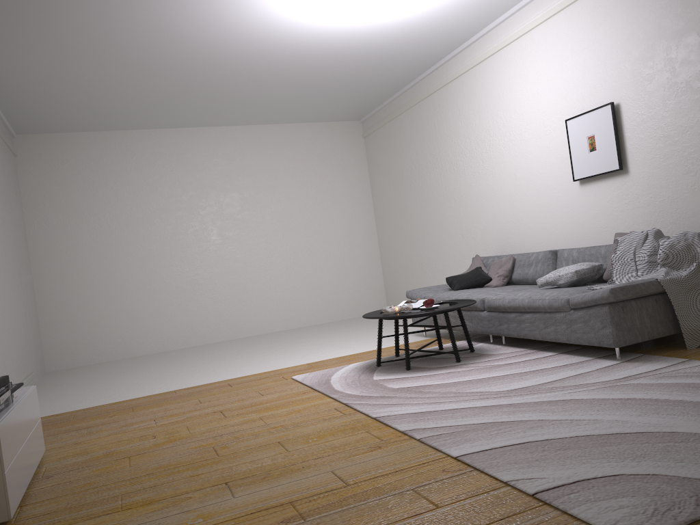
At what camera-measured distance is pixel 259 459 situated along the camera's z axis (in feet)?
9.65

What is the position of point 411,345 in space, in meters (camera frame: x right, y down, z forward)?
(0.37, 0.81, 5.93)

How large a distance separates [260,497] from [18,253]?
6.16m

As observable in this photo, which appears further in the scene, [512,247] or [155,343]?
[155,343]

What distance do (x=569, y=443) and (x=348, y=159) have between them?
311 inches

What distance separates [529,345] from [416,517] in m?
3.14

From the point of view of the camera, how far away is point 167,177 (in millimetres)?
8839

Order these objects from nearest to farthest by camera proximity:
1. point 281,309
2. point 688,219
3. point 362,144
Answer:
1. point 688,219
2. point 281,309
3. point 362,144

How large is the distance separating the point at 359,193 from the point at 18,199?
4.87m

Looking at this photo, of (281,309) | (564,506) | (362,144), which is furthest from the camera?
(362,144)

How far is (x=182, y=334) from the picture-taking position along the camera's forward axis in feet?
28.9

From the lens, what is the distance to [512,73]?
6305 mm

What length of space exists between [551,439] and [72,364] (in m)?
7.48

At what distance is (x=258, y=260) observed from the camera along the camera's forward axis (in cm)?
929

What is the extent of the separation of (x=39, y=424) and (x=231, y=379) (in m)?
2.00

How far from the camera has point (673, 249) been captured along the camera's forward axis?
13.9 ft

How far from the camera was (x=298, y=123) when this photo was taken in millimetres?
9642

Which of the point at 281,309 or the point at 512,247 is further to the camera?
the point at 281,309

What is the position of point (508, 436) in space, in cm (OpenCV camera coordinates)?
(61, 78, 274)

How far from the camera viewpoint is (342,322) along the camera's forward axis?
365 inches

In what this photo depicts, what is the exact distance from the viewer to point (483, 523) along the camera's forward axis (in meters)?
1.94

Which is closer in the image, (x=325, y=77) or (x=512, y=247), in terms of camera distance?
(x=512, y=247)

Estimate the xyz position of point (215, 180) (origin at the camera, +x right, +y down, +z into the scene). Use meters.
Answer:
(-2.38, -1.25, 9.10)
